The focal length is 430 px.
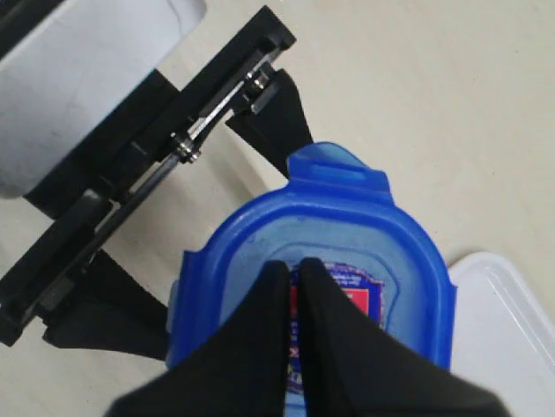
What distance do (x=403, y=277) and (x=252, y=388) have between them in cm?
8.3

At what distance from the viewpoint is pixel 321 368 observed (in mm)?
72

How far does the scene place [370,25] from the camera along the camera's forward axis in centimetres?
32.3

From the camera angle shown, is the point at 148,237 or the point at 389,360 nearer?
the point at 389,360

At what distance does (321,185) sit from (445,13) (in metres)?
0.28

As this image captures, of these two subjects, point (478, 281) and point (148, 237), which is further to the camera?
point (478, 281)

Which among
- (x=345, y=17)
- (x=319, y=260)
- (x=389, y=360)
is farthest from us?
(x=345, y=17)

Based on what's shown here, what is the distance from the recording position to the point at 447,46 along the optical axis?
1.105 feet

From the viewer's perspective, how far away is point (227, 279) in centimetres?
12.4

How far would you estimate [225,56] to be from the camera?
140 millimetres

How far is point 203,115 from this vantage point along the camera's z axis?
14.1 centimetres

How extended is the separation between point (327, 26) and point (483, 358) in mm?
272

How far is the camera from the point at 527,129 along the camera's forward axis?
0.35 metres

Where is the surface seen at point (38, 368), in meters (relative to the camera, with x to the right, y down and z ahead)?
(-0.143, 0.095, 0.266)

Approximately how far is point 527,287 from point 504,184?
80mm

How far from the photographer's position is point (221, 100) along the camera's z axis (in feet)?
0.47

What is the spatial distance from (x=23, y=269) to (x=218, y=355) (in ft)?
0.30

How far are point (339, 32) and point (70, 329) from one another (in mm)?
268

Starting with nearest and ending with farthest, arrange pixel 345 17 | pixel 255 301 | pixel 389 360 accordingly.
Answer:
1. pixel 389 360
2. pixel 255 301
3. pixel 345 17

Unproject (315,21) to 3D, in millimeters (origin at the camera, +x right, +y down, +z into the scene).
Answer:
(28, -136, 313)

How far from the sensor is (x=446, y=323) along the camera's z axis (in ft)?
0.43

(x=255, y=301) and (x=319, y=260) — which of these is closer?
(x=255, y=301)

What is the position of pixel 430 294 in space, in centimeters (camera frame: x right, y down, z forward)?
(4.5, 2.6, 13.1)
